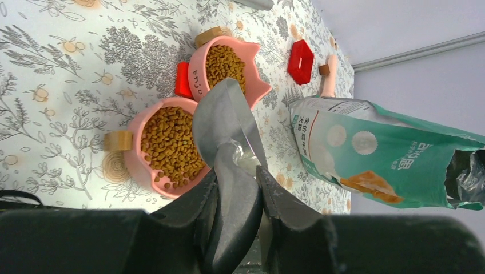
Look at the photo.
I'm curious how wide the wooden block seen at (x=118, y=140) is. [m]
0.020 metres
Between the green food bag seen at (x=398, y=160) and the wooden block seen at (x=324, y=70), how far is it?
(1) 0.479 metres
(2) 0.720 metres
(1) 0.479 metres
